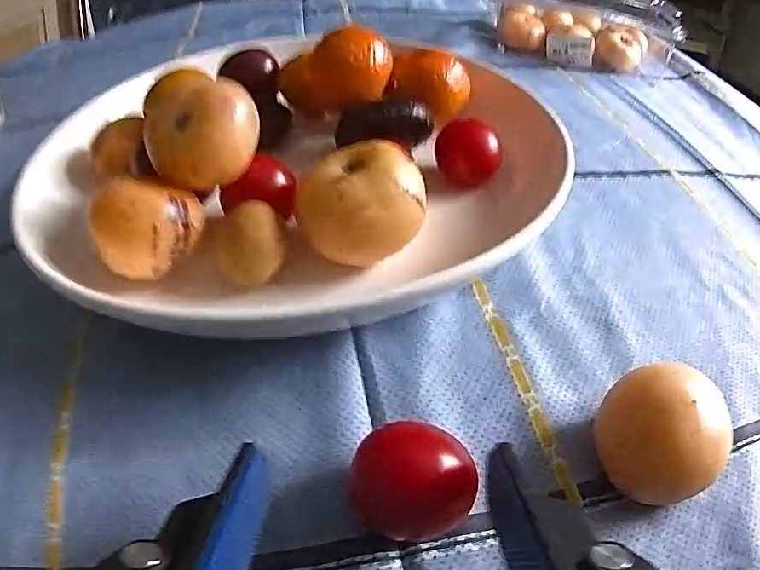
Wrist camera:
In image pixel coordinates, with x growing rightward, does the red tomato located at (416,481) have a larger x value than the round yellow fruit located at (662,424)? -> no
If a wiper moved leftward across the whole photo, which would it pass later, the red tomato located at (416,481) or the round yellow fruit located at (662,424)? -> the red tomato
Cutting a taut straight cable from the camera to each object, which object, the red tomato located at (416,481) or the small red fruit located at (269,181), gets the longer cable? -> the small red fruit
